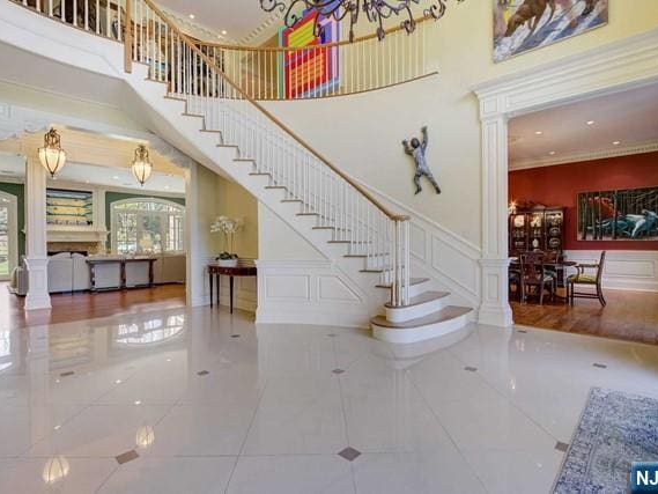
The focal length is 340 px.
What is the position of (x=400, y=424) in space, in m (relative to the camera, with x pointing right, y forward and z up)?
(0.44, 2.11, -1.09)

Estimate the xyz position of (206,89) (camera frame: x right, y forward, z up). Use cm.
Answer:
(-201, 563, 258)

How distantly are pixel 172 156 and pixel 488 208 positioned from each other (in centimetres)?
525

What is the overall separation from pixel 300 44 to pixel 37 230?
6017 millimetres

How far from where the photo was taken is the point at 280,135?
539cm

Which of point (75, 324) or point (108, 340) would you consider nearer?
point (108, 340)

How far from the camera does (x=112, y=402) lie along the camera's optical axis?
8.09ft

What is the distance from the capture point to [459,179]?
15.9 ft

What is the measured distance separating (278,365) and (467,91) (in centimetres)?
433

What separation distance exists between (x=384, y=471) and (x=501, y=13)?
5.34m

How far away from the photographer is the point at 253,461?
1.77 m

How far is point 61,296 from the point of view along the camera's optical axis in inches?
296

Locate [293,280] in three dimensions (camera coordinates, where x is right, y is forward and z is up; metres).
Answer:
(-0.52, 4.95, -0.48)

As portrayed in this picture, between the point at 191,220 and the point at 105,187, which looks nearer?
the point at 191,220

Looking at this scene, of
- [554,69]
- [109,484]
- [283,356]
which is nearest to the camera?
[109,484]

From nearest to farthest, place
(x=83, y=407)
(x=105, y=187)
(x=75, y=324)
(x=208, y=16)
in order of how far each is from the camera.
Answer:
(x=83, y=407)
(x=75, y=324)
(x=208, y=16)
(x=105, y=187)

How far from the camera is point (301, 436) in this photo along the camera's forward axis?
6.52ft

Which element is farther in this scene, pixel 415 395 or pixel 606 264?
pixel 606 264

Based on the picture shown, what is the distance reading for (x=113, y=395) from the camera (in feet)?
8.47

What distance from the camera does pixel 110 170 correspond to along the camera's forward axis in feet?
32.2

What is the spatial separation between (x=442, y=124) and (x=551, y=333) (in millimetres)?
3137

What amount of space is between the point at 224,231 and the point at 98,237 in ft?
26.8

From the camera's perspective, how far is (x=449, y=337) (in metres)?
4.03
